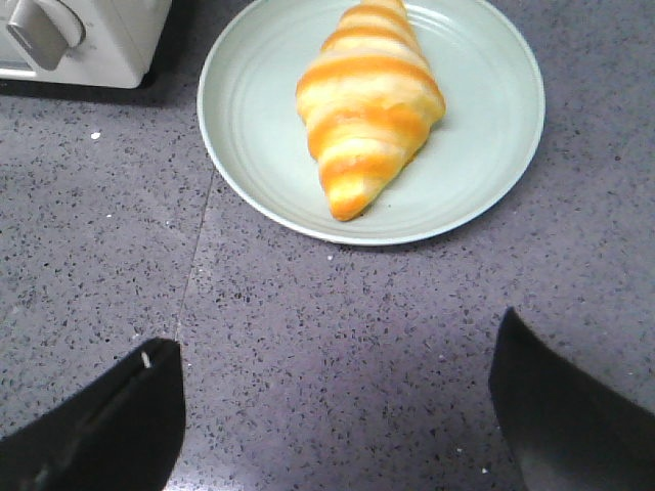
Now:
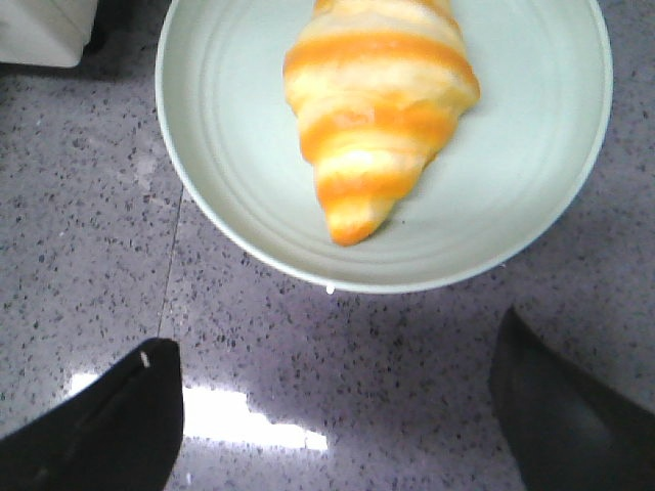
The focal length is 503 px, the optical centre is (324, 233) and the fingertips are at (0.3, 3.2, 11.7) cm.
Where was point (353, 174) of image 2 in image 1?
[349, 156]
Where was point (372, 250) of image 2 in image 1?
[364, 225]
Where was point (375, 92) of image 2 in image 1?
[365, 97]
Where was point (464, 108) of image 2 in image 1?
[434, 117]
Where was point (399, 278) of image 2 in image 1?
[386, 237]
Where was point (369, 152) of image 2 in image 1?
[361, 140]
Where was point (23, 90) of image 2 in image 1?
[87, 112]
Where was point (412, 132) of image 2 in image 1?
[395, 127]
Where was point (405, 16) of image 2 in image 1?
[387, 48]
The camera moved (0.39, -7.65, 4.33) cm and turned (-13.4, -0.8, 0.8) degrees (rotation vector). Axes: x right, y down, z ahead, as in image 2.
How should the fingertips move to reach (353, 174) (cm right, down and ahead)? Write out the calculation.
In image 1: (349, 156)
Lens distortion: small
With the camera's turn undone = (349, 156) rotated by (13.4, 0.8, -0.8) degrees = (356, 28)
Shift in y = 28 - 174 = -146 px
Pixels from centre = 28 - 233 = -205 px
Depth = (focal length * move down - pixels from centre * move ahead) / shift = (503 * (-7.65) - (-205) * 4.33) / (-146) = (-3847.95 - (-887.65)) / (-146) = -2960.3 / (-146) = 20.3 cm
Right of the camera = (x - centre x) * depth / focal length = (353 - 324) * 20.3 / 503 = 1.2 cm
Down from the camera = (y - centre y) * depth / focal length = (174 - 233) * 20.3 / 503 = -2.4 cm
Offset = (right, down, depth) - fingertips = (1.2, -2.4, 20.3) - (0.3, 3.2, 11.7) = (0.9, -5.6, 8.6) cm
Between the fingers? no
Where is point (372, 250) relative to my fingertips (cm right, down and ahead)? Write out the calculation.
In image 1: (364, 225)
Lens distortion: small
With the camera's turn undone = (364, 225) rotated by (13.4, 0.8, -0.8) degrees = (372, 104)
Shift in y = 104 - 250 = -146 px
Pixels from centre = 104 - 233 = -129 px
Depth = (focal length * move down - pixels from centre * move ahead) / shift = (503 * (-7.65) - (-129) * 4.33) / (-146) = (-3847.95 - (-558.57)) / (-146) = -3289.38 / (-146) = 22.5 cm
Right of the camera = (x - centre x) * depth / focal length = (372 - 324) * 22.5 / 503 = 2.1 cm
Down from the camera = (y - centre y) * depth / focal length = (250 - 233) * 22.5 / 503 = 0.8 cm
Offset = (right, down, depth) - fingertips = (2.1, 0.8, 22.5) - (0.3, 3.2, 11.7) = (1.8, -2.4, 10.8) cm
Between the fingers? no
